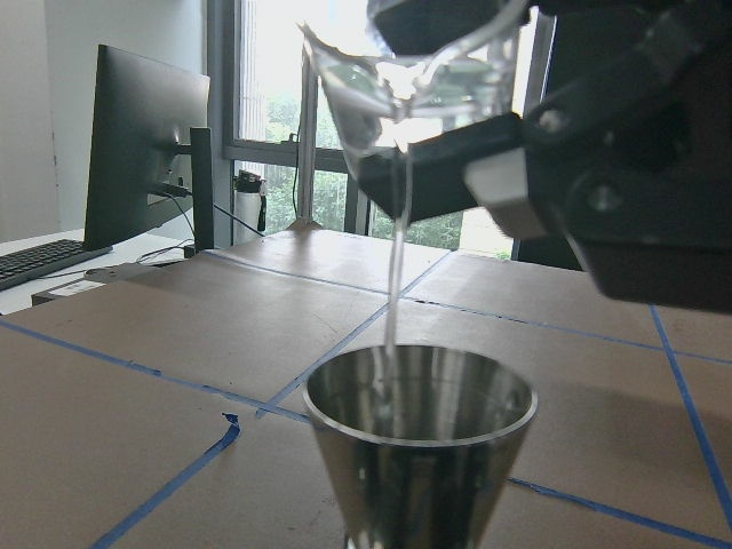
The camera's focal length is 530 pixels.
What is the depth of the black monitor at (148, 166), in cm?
97.5
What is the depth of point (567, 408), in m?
0.56
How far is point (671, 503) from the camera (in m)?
0.42
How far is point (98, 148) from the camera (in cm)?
81.5
